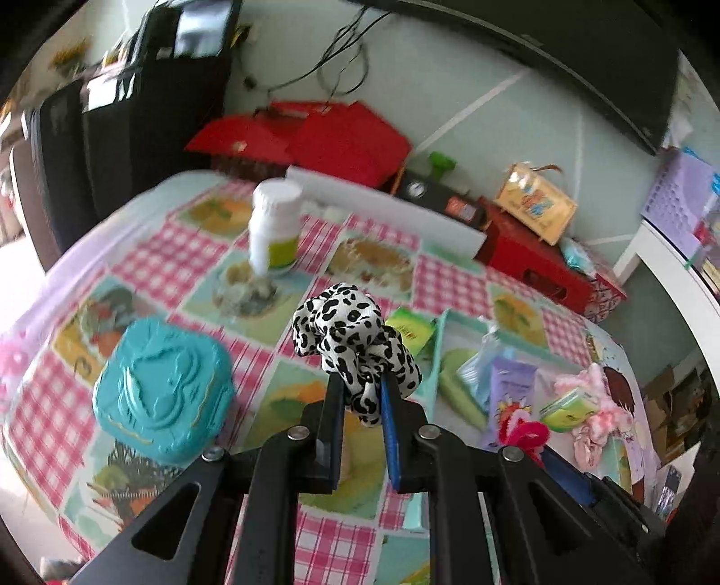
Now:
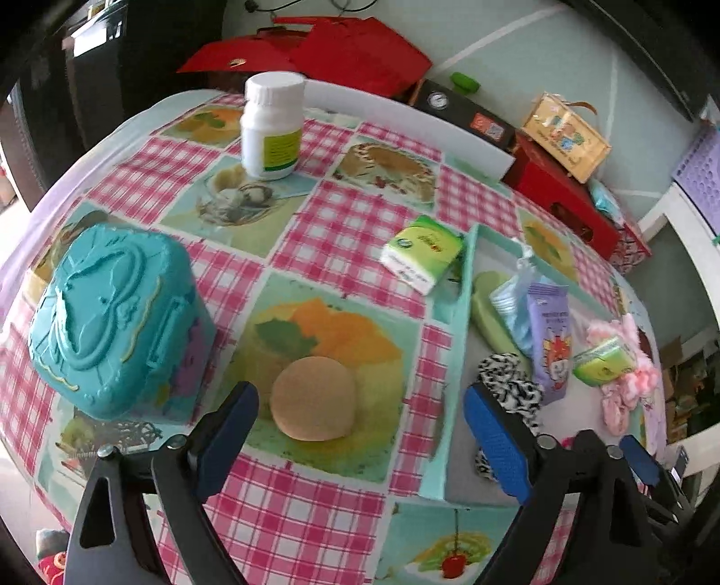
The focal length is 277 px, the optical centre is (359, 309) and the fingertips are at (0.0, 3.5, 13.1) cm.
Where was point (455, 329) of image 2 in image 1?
[427, 400]
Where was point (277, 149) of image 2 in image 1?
[280, 252]
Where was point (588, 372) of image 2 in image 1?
[553, 421]
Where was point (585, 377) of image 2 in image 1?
[552, 425]
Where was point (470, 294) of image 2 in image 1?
[438, 373]
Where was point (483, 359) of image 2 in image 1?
[452, 421]
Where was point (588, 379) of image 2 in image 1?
[555, 427]
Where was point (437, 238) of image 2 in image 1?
[412, 327]
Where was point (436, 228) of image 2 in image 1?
[411, 318]
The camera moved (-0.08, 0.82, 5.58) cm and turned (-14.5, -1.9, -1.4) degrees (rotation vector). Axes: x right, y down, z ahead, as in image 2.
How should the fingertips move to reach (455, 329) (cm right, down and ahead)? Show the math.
Match in image 1: (427, 400)
Lens distortion: small
Corrected for the turn = (427, 400) rotated by (14.5, 1.9, 1.4) degrees = (432, 329)
Shift in x = 432 - 455 = -23 px
Pixels from centre = 432 - 359 = 73 px
Depth = (focal length × move right - pixels from centre × move ahead) / shift = (277 × (-0.08) - 73 × 5.58) / (-23) = (-22.16 - 407.34) / (-23) = -429.5 / (-23) = 18.7 cm
Right of the camera ≈ 6.8 cm
Down from the camera ≈ 1.4 cm
From the fingertips = (right, down, depth) - fingertips = (6.8, 1.4, 18.7) - (0.0, 3.5, 13.1) = (6.8, -2.1, 5.6) cm
Between the fingers? no
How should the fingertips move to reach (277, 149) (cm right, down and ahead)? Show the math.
Match in image 1: (280, 252)
Lens distortion: too large to triangulate
Estimated depth ≈ 20.6 cm
Right of the camera ≈ -7.2 cm
Down from the camera ≈ -14.1 cm
From the fingertips = (right, down, depth) - fingertips = (-7.2, -14.1, 20.6) - (0.0, 3.5, 13.1) = (-7.2, -17.6, 7.5) cm
Between the fingers? no
